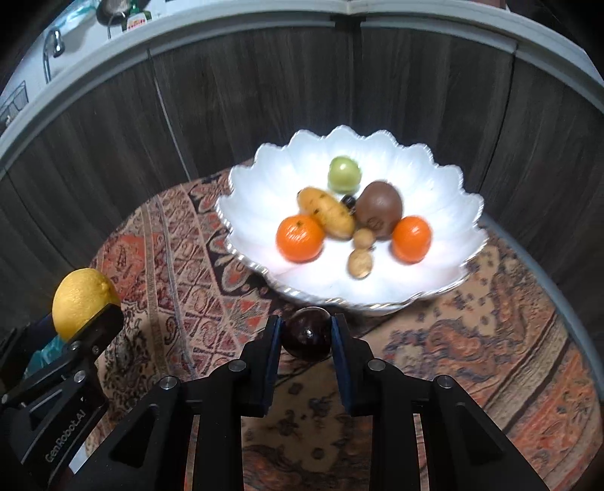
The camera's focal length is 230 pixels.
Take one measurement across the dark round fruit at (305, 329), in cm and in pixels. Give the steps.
True span ≈ 2.8 cm
Edge pixels: (305, 360), (306, 307)
Span in the image = √((306 − 305)² + (360 − 307)²) = 53 px
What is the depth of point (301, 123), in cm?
49.3
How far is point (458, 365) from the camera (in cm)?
16.2
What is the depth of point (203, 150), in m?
0.419
